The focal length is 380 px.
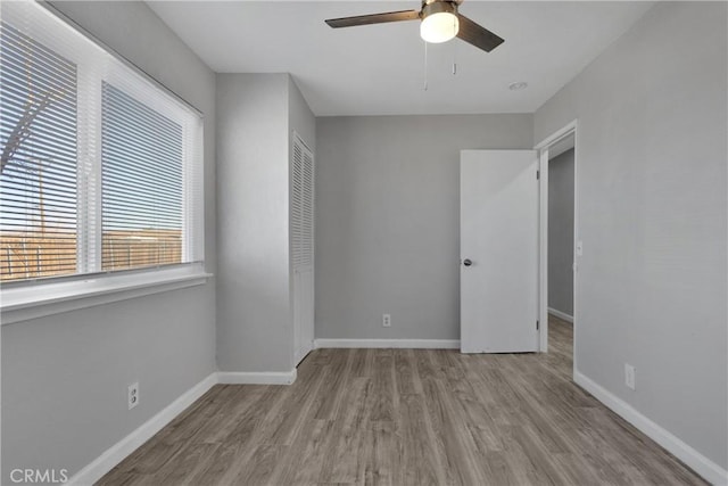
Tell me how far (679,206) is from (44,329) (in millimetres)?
2956

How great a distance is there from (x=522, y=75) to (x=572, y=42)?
0.52 m

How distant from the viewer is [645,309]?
7.16 feet

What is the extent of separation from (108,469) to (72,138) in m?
1.55

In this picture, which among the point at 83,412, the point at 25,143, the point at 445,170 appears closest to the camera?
the point at 25,143

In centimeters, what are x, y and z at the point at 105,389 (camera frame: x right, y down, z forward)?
(-124, 70, 180)

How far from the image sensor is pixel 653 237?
2.11 metres

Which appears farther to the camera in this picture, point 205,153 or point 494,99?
point 494,99

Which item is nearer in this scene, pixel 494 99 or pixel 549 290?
pixel 494 99

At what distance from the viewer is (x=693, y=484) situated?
1705 millimetres

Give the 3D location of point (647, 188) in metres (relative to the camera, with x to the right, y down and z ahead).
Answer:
(1.64, -0.31, 2.16)

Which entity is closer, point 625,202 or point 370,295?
point 625,202

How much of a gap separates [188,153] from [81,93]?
943 millimetres

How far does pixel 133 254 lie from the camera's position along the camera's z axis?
2043 millimetres

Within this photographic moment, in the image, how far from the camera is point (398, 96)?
11.2 feet

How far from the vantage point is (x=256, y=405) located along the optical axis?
2.55 metres

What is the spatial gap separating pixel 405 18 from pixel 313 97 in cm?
197

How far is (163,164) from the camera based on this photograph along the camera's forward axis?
231cm

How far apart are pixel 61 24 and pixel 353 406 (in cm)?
253

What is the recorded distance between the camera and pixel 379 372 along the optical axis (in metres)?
3.19

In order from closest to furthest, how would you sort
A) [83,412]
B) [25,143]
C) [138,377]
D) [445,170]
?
[25,143] < [83,412] < [138,377] < [445,170]

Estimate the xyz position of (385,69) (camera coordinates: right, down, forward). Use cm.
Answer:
(16, -133, 288)

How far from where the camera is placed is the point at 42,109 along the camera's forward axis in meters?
1.48
